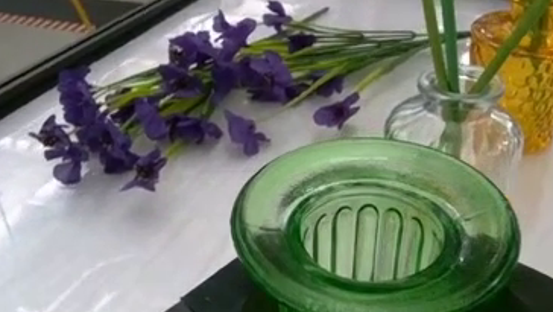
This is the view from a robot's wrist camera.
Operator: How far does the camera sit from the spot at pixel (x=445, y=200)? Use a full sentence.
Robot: The z-distance from the camera to the spot at pixel (x=445, y=200) is 9.8 cm.
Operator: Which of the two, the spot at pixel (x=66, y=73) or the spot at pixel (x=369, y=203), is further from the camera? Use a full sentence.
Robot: Measured from the camera, the farther of the spot at pixel (x=66, y=73) and the spot at pixel (x=369, y=203) is the spot at pixel (x=66, y=73).
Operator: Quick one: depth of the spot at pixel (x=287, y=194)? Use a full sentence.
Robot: The spot at pixel (x=287, y=194) lies at roughly 10.2 cm from the camera.
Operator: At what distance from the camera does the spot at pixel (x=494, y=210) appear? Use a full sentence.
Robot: The spot at pixel (x=494, y=210) is at a depth of 9.1 cm.
